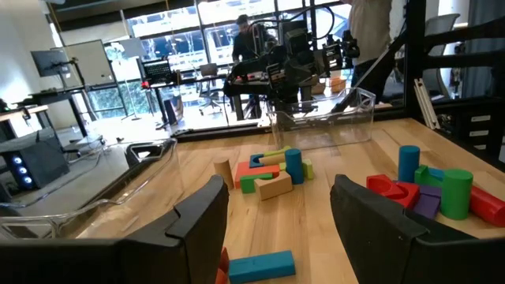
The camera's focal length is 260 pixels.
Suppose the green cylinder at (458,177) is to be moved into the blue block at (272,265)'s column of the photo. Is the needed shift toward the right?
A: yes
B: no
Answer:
B
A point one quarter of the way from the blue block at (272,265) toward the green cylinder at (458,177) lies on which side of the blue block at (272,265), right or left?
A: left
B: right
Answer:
B
